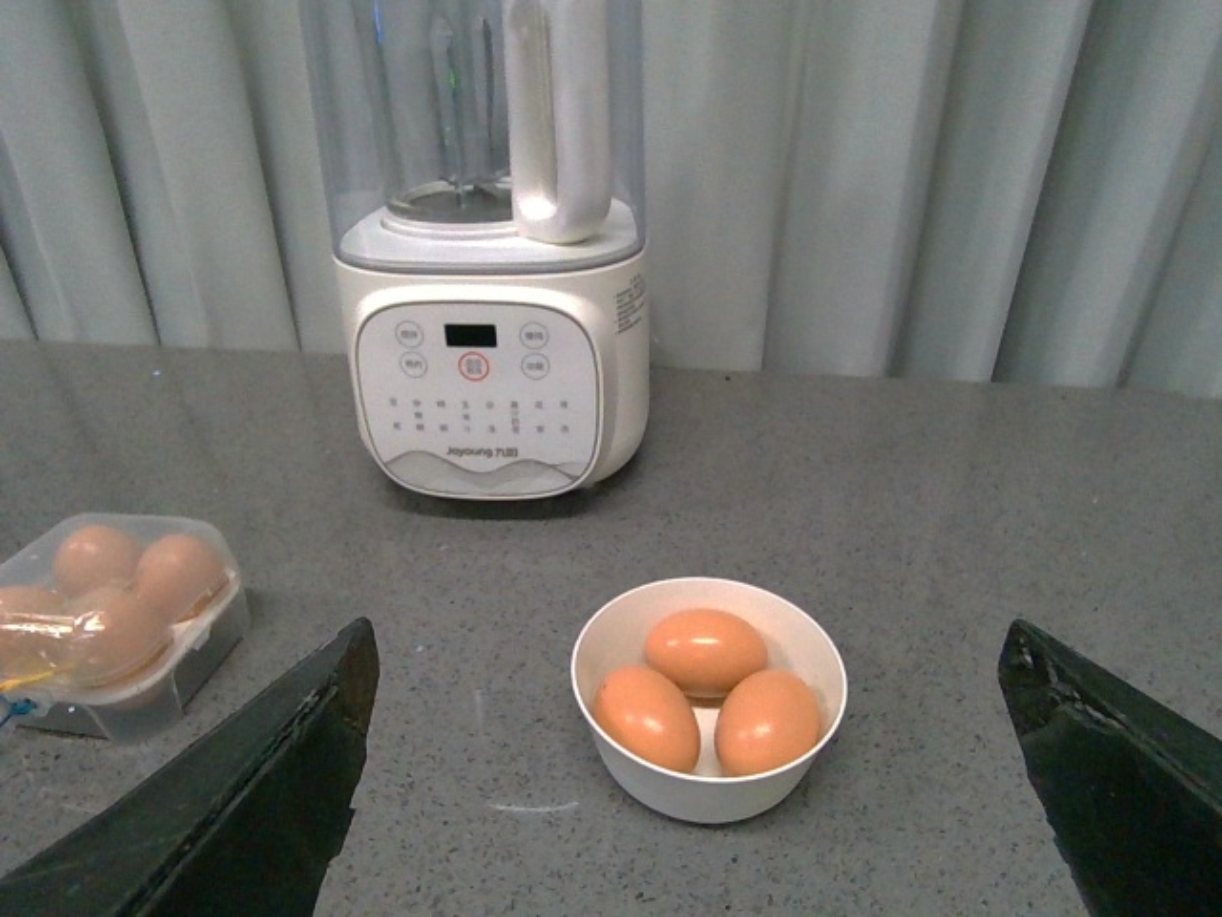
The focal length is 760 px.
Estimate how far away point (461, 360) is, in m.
0.443
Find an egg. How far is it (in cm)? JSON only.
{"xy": [642, 711], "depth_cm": 31.3}
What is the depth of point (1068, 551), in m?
0.476
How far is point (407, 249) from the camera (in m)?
0.443
